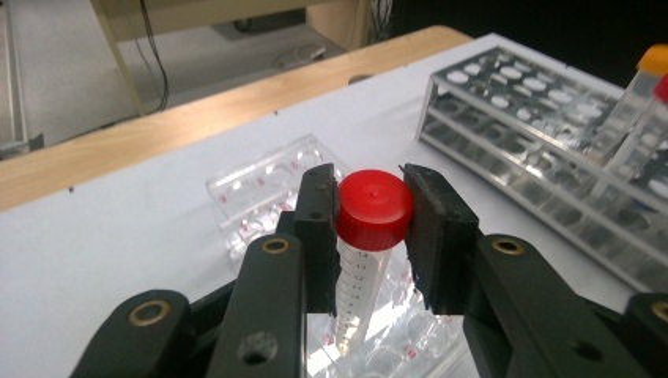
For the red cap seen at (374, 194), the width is 18 mm.
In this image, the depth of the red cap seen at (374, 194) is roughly 90 mm.
